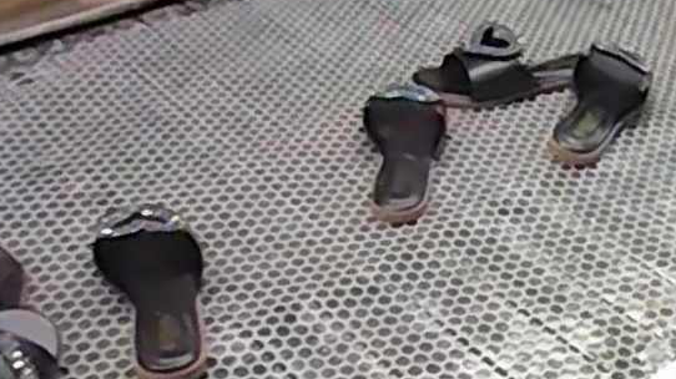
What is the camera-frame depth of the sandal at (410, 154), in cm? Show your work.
Edge pixels: (404, 83), (404, 224)
Actual size across the line of sight ≈ 14.5 cm
Size in pixels = 224 - 83 = 141 px
Focal length ≈ 980 px
Depth = focal length × actual size / size in pixels = 980 × 14.5 / 141 = 100.8 cm
